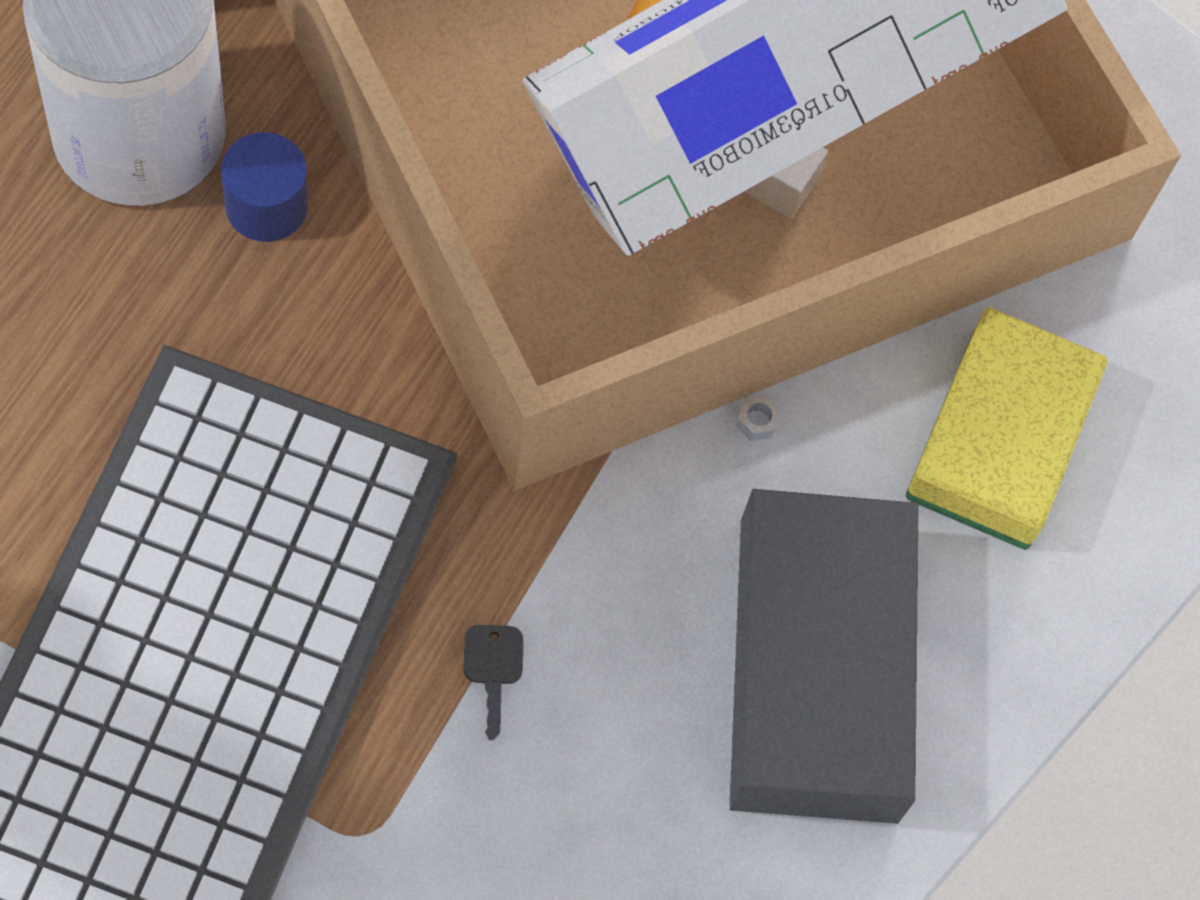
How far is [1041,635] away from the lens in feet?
3.48

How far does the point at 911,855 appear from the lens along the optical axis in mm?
1021

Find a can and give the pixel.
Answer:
(130, 93)

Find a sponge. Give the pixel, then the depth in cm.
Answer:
(1007, 428), 106.7 cm

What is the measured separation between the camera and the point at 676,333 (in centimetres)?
101.8

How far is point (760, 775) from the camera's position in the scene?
99.1 cm

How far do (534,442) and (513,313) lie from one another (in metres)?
0.09

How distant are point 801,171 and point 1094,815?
1017mm

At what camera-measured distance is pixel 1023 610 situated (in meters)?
1.07

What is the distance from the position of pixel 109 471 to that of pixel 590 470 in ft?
0.65

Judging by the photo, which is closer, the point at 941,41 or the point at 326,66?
the point at 941,41

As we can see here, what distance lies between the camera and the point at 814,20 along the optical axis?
3.264 feet

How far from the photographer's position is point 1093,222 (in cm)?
109.5

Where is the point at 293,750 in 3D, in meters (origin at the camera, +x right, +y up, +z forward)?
(-0.119, -0.117, 1.002)

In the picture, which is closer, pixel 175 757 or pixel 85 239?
pixel 175 757

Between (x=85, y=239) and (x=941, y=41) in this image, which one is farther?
(x=85, y=239)

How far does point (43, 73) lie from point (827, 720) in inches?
15.82

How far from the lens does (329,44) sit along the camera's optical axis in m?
1.07

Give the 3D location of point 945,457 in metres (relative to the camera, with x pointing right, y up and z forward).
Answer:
(0.142, -0.003, 1.060)
